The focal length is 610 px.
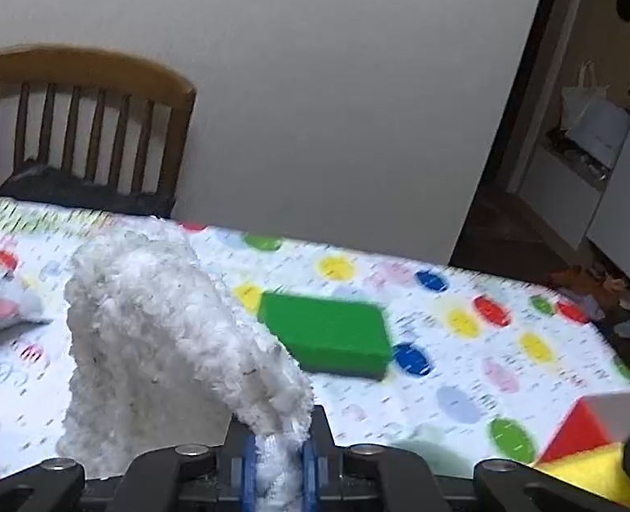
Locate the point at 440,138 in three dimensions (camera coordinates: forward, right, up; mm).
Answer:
(1327, 280, 262)

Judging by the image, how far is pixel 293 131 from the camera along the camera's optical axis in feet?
4.086

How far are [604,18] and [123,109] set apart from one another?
2.557 meters

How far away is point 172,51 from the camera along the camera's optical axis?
1.104 metres

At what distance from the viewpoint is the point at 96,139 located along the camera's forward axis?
1129 millimetres

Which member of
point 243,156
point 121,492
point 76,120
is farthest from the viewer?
point 243,156

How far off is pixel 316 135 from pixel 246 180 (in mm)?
175

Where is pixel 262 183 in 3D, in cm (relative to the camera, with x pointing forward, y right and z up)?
(129.0, -11.2, 15.3)

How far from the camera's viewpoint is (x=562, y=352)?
1.902 ft

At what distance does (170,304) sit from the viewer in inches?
5.82

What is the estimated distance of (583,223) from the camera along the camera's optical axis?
2.600 metres

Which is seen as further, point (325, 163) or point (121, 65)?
point (325, 163)

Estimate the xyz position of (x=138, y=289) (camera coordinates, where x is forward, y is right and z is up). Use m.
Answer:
(0.154, -0.046, -0.008)

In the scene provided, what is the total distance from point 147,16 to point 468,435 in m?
0.955

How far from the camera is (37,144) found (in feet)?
3.687

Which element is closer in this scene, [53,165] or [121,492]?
[121,492]

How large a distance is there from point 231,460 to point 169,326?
0.047 m

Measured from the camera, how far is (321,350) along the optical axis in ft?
1.476

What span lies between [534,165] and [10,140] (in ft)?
8.362

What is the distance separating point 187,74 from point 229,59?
8.7 centimetres

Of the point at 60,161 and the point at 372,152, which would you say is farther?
the point at 372,152

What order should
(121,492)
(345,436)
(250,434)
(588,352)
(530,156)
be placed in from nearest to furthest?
1. (121,492)
2. (250,434)
3. (345,436)
4. (588,352)
5. (530,156)

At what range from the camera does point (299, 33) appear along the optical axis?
1.143 m
